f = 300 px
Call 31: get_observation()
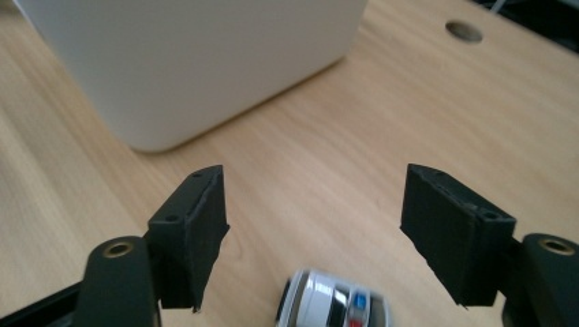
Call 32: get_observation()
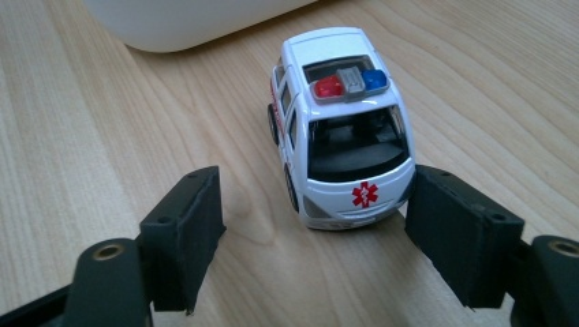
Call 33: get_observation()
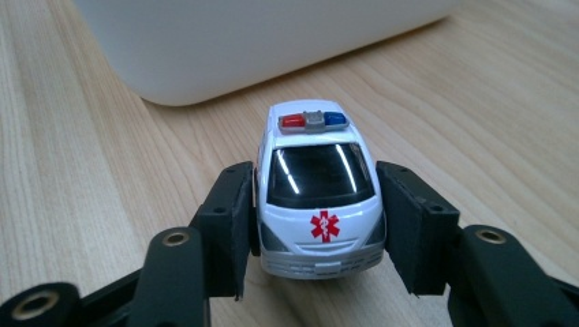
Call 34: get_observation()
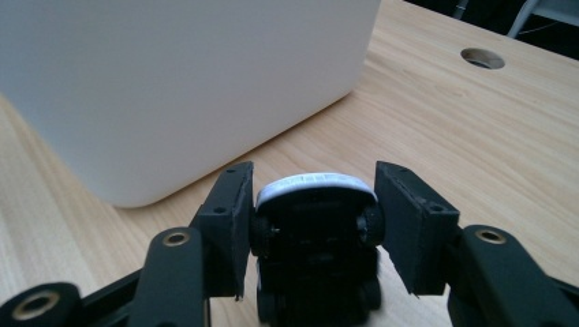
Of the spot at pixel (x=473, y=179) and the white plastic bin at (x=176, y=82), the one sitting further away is the spot at pixel (x=473, y=179).
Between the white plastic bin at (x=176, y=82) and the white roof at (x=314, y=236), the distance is 10.2 cm.
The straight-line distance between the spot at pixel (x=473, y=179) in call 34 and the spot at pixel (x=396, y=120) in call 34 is 7.9 cm.
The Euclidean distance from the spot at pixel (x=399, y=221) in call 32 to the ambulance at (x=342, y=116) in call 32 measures 5.3 cm.
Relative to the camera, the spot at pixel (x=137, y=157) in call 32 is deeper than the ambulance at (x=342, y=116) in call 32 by 4.4 cm.
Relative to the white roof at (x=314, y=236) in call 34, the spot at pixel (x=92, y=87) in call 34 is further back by 2.8 cm.
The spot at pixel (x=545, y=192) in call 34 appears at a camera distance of 22.0 cm.
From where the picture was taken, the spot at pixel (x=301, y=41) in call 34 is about 18.5 cm away.
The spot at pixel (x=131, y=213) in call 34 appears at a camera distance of 19.4 cm.
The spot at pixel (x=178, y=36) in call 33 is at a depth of 12.0 cm.
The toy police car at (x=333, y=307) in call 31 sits 14.2 cm from the camera.
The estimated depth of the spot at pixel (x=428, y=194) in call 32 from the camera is 7.9 cm.
